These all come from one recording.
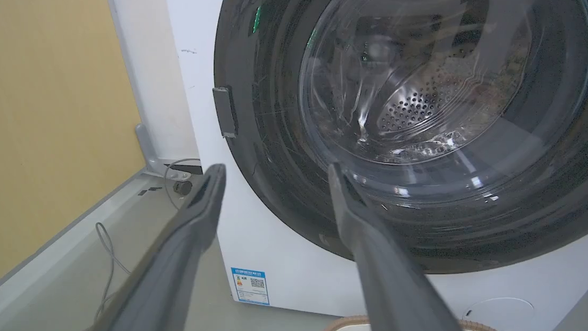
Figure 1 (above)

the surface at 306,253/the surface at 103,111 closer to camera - The surface at 306,253
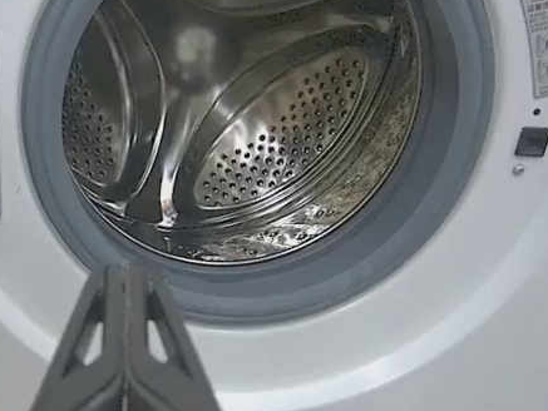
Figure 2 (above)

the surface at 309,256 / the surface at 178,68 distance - 37.4 centimeters
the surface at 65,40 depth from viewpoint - 40.0 centimeters
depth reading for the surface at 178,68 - 79.5 centimeters
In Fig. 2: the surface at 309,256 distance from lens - 53.3 centimeters
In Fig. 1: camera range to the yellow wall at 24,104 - 58.3 centimeters
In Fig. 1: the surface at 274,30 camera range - 26.6 centimeters
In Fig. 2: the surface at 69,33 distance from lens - 39.9 centimeters
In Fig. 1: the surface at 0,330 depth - 54.0 centimeters
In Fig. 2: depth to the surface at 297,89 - 83.1 centimeters
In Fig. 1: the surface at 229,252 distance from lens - 48.6 centimeters
